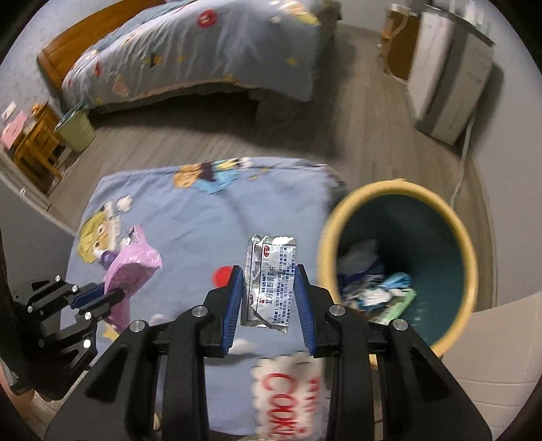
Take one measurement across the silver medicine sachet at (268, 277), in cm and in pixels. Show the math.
Actual size ~ 5.9 cm
Opposite edges: (264, 327), (273, 236)
Size in the image = sqrt((273 - 264)**2 + (327 - 236)**2) = 91 px
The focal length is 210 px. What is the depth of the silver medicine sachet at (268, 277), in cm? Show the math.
Depth = focal length * actual size / size in the image = 210 * 5.9 / 91 = 13.6 cm
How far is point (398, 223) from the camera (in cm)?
31.4
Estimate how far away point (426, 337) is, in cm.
20.5
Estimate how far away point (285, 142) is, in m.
0.688
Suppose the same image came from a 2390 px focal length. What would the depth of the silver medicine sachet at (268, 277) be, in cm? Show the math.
Depth = focal length * actual size / size in the image = 2390 * 5.9 / 91 = 155.0 cm
